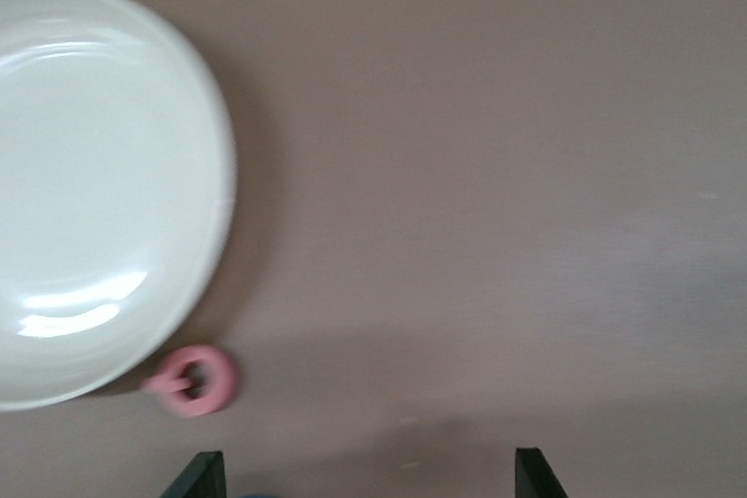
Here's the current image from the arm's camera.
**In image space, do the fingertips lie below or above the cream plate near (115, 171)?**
below

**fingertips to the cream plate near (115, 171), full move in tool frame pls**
13.2 centimetres to the left, 10.3 centimetres up, 9.4 centimetres forward

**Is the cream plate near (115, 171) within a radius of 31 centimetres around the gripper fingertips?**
yes

